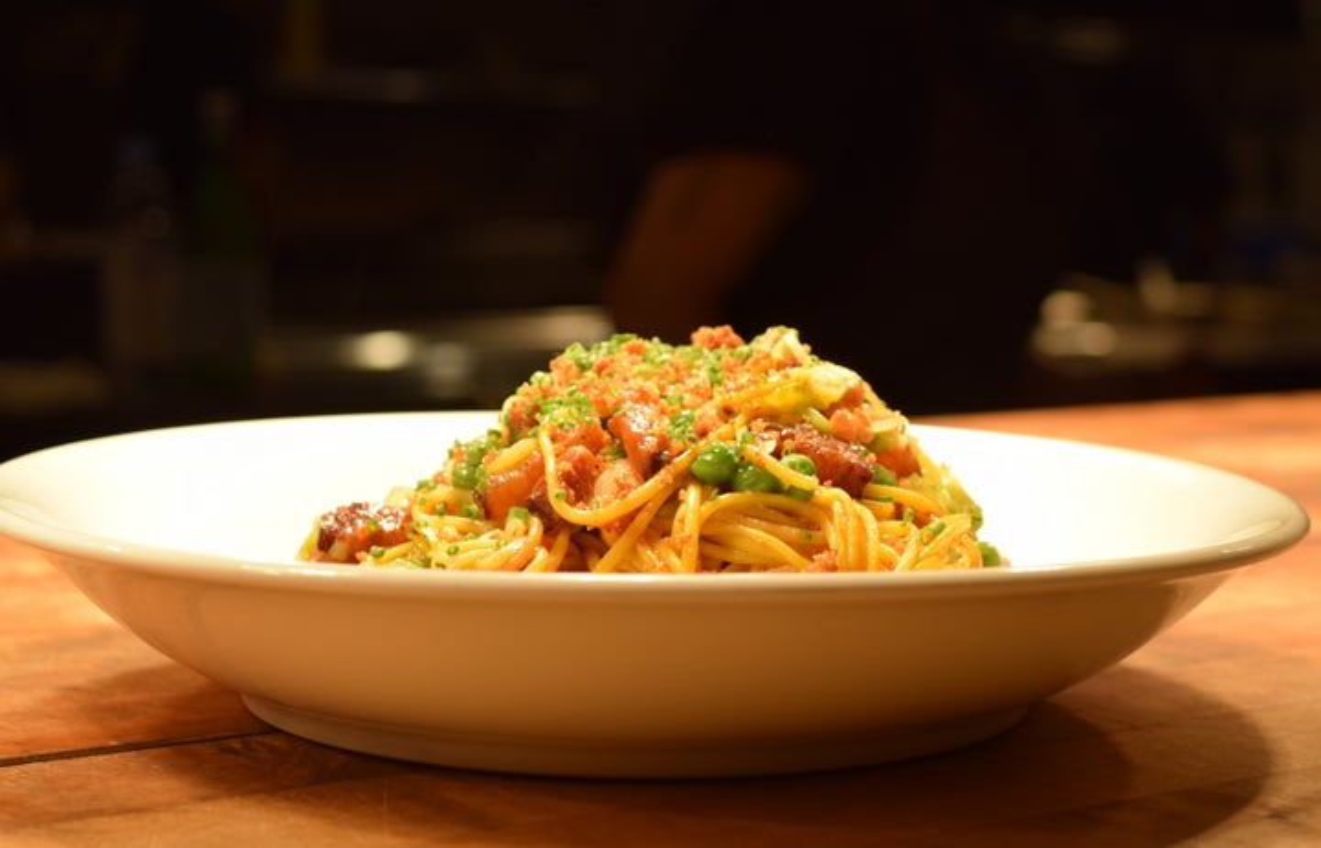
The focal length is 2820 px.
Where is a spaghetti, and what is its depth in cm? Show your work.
Pixel: (674, 476)
Endpoints: (316, 520), (949, 470)
Apparent size = √((949 - 316)² + (520 - 470)²) = 635 px
Real size ≈ 13.0 cm
Distance from the camera = focal length · real size / apparent size = 2820 · 13.0 / 635 = 57.7 cm
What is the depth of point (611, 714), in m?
0.460
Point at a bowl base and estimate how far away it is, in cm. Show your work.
Pixel: (639, 749)
Endpoints: (243, 700), (1008, 727)
Apparent size = √((1008 - 243)² + (727 - 700)²) = 765 px
Real size ≈ 13.1 cm
Distance from the camera = focal length · real size / apparent size = 2820 · 13.1 / 765 = 48.3 cm
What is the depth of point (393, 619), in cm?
45.3
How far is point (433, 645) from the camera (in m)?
0.455
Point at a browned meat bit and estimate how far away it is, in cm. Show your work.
Pixel: (832, 457)
Endpoints: (784, 432), (870, 479)
Apparent size = √((870 - 784)² + (479 - 432)²) = 98 px
Real size ≈ 2.0 cm
Distance from the camera = focal length · real size / apparent size = 2820 · 2.0 / 98 = 57.6 cm
